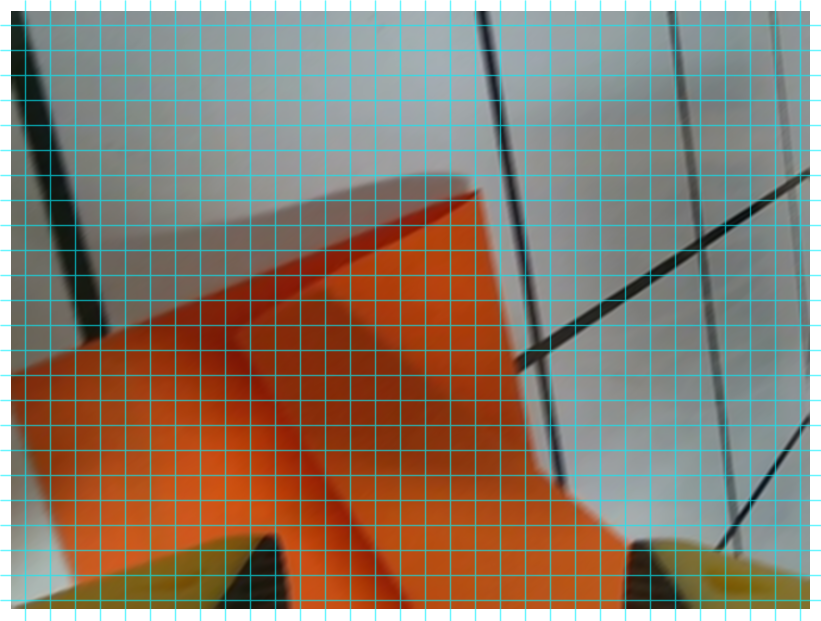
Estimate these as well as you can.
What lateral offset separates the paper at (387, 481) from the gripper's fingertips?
left 1.1 cm
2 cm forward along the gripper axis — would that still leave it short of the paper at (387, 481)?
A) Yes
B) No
A
